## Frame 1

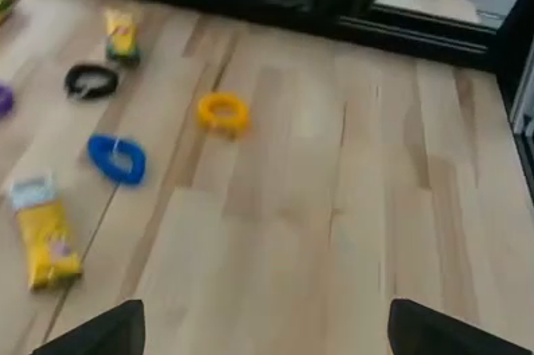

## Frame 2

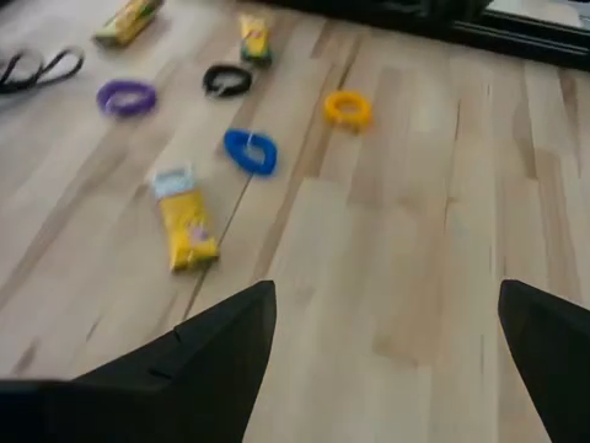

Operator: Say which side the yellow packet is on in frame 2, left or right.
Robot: left
